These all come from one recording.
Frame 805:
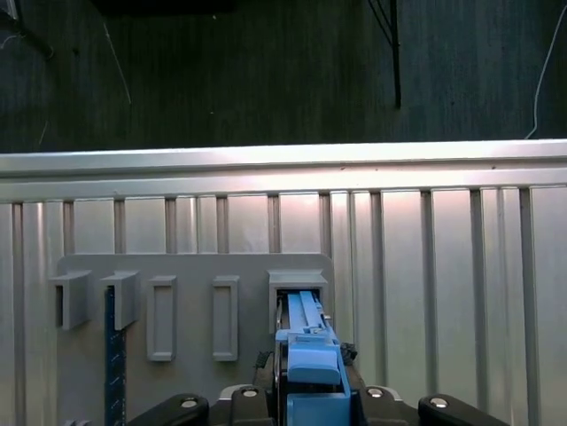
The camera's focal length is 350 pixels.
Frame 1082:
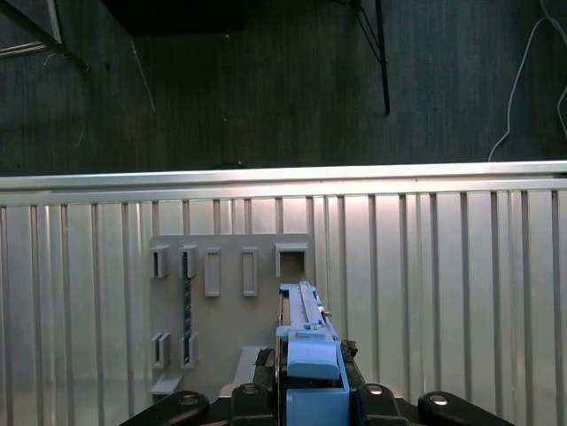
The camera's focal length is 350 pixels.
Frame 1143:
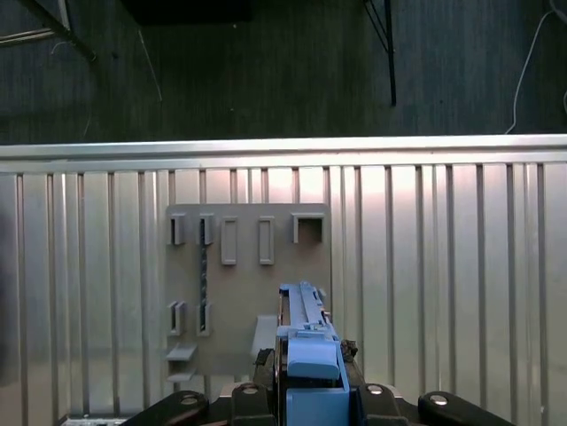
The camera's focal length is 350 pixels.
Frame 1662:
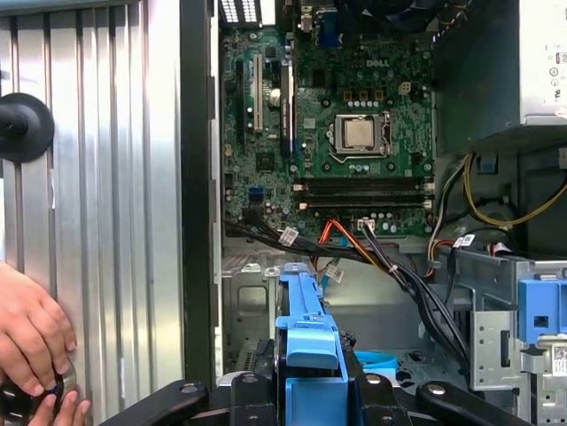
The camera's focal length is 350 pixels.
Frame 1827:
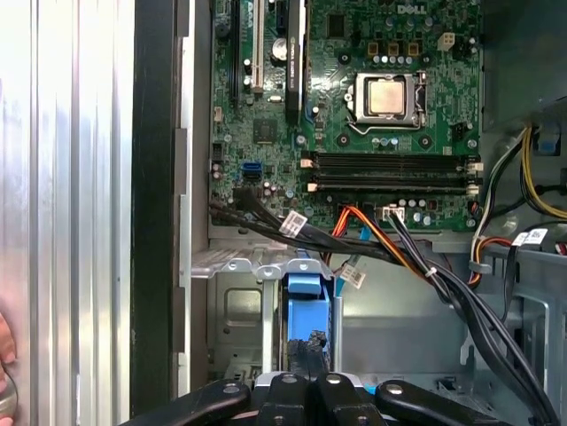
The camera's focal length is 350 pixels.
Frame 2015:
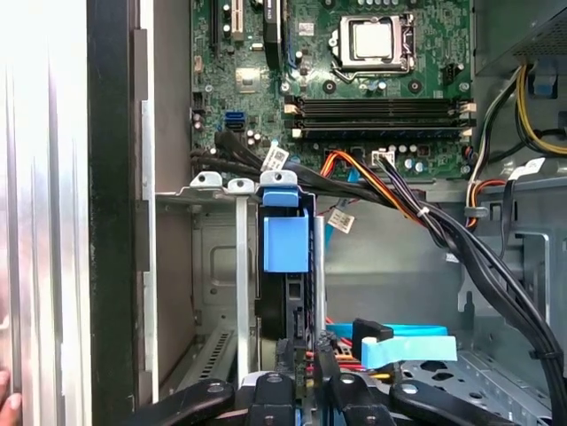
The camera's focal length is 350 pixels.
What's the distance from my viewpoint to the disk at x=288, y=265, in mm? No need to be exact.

approximately 166 mm

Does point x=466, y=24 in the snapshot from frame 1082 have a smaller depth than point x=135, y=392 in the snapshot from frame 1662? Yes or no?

no

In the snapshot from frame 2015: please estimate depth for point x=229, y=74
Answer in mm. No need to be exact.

approximately 306 mm

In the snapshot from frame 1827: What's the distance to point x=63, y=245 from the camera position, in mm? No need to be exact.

approximately 336 mm

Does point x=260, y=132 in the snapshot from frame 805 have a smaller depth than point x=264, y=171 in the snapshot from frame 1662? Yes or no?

no

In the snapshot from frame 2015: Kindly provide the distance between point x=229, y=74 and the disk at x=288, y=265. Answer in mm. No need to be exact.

approximately 209 mm

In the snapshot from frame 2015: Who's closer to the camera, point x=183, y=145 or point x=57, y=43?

point x=183, y=145

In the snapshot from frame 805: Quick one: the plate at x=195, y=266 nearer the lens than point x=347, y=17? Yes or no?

yes

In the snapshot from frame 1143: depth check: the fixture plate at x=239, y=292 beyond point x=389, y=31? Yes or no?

no

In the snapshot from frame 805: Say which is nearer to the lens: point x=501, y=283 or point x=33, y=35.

point x=501, y=283

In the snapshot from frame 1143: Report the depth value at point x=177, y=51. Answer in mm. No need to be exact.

approximately 1270 mm

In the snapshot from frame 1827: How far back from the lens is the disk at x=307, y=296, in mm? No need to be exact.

approximately 184 mm

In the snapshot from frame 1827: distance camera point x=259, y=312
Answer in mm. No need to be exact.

approximately 336 mm

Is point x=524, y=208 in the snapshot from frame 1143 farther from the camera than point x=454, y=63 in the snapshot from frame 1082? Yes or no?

no

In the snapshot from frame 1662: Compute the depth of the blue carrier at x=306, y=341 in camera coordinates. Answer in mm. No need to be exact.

approximately 123 mm

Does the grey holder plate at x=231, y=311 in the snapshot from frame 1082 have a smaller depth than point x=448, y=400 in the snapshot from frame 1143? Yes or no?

no

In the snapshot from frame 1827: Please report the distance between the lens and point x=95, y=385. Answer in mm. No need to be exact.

approximately 337 mm

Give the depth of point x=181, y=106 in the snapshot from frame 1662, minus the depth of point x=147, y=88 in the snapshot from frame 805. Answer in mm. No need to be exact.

-845 mm

